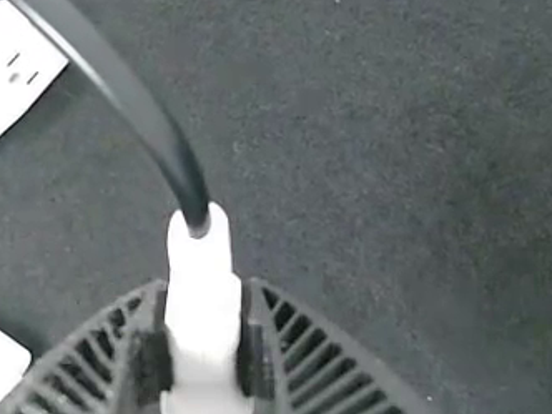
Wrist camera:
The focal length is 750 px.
the white plug seen at 203,343 further than 0.2 m from cam
Reply YES or NO.
Answer: NO
Which is nearest the camera out of pixel 429,335 and pixel 210,0?
Answer: Looks like pixel 429,335.
Find the depth of pixel 69,34.
Answer: I'd estimate 0.099 m.
How far is pixel 281,276 from me, looking through this camera?
Answer: I'd say 0.229 m.
